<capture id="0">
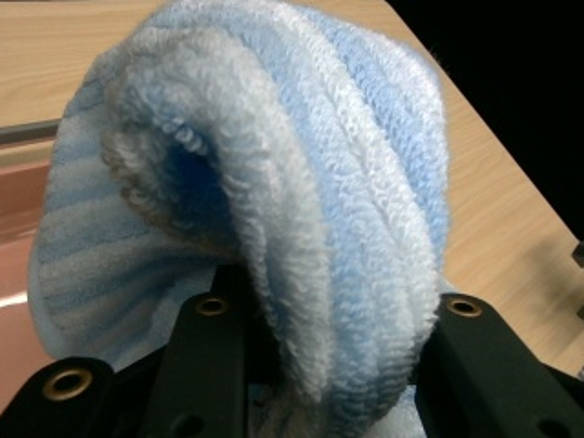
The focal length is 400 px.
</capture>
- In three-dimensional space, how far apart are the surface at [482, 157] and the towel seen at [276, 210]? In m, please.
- 0.592 m
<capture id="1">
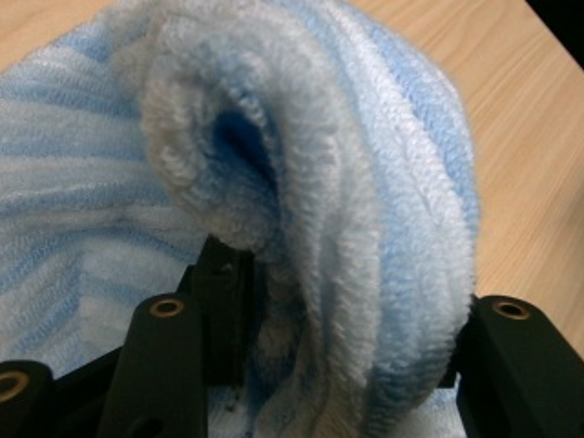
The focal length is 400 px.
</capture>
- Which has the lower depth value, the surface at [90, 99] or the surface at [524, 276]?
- The surface at [90, 99]
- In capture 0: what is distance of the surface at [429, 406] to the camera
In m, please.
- 0.070 m
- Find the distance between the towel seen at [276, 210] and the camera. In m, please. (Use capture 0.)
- 0.064 m
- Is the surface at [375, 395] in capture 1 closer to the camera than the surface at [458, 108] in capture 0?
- Yes
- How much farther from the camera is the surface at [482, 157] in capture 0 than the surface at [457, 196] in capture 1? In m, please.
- 0.505 m
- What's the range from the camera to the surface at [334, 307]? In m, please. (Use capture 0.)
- 0.064 m
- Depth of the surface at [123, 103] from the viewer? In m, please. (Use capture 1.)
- 0.114 m
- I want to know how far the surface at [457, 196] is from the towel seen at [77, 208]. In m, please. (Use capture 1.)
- 0.093 m
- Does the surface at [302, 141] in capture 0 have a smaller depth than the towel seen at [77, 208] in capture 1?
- Yes
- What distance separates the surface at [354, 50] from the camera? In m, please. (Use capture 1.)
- 0.073 m
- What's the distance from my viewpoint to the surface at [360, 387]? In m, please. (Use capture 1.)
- 0.071 m
